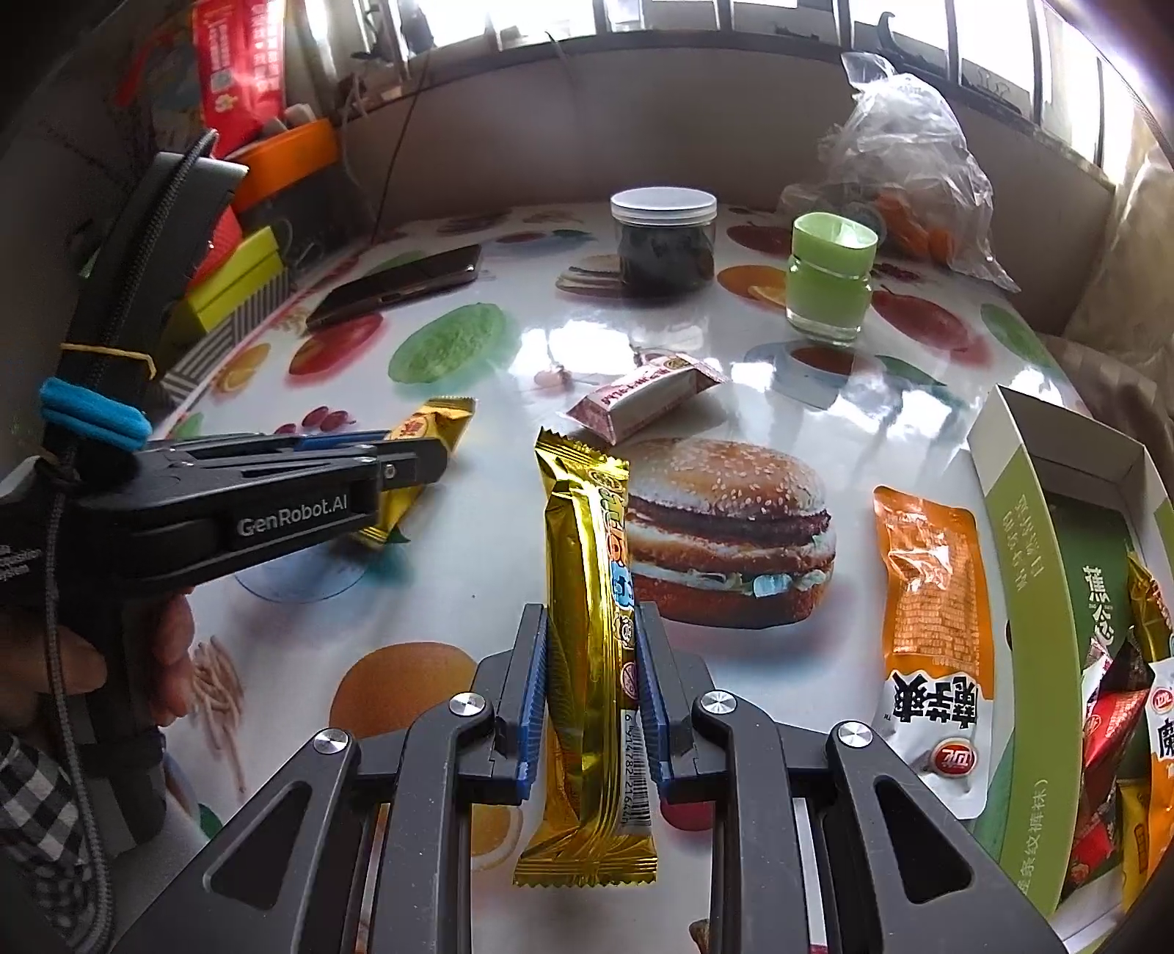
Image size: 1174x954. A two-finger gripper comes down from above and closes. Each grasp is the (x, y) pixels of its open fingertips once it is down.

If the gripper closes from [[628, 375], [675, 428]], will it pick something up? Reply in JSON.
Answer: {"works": true}

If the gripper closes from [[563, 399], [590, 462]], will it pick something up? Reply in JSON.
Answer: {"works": false, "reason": "slips"}

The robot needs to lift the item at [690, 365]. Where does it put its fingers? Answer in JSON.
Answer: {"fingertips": [[610, 375], [690, 437]]}

